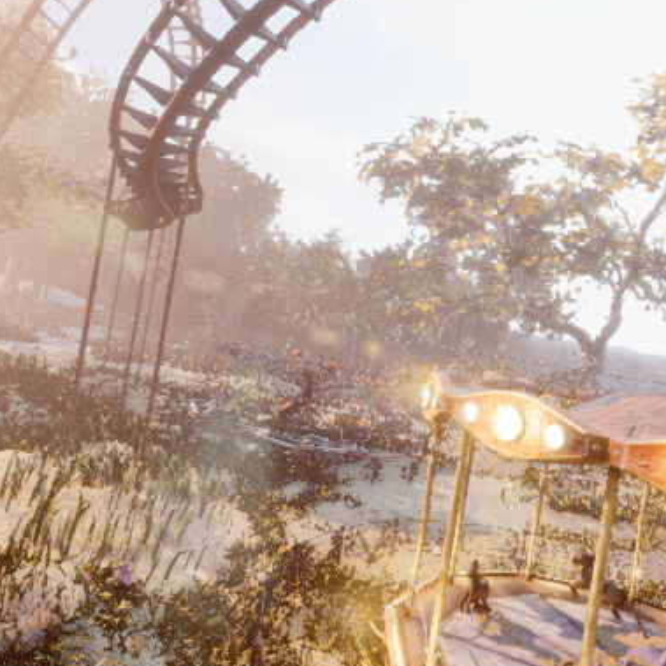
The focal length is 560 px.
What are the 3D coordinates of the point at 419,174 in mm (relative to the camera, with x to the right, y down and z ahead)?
(7679, -14787, 53009)

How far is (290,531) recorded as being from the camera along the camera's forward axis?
15.6 meters

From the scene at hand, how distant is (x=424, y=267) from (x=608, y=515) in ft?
174

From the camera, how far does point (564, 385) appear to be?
5405 centimetres

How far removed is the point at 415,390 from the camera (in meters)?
60.6

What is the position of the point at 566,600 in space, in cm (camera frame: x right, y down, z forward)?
(431, 502, 1137)

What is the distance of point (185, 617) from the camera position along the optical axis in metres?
10.2

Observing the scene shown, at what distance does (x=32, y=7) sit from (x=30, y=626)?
79.9 ft

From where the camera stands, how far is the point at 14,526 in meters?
11.1

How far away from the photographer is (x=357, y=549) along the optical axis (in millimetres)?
15336

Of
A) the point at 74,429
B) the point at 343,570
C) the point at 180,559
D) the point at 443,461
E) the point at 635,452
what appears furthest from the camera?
the point at 443,461

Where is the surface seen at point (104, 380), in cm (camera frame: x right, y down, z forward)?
(-1273, 261, 2993)

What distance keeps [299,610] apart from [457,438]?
1184 inches

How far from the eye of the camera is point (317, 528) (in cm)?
1603

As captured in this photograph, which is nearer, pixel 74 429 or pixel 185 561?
pixel 185 561

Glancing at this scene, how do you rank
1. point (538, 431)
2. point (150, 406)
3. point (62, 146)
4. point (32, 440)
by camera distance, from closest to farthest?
point (538, 431) < point (150, 406) < point (32, 440) < point (62, 146)

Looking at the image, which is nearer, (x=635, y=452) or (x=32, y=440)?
(x=635, y=452)

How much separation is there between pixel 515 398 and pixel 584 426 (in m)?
0.78

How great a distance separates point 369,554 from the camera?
1449cm

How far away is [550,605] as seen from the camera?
10865 mm

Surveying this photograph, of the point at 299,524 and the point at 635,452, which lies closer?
the point at 635,452

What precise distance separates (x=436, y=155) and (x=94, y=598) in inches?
1790

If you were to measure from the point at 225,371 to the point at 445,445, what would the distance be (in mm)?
19403
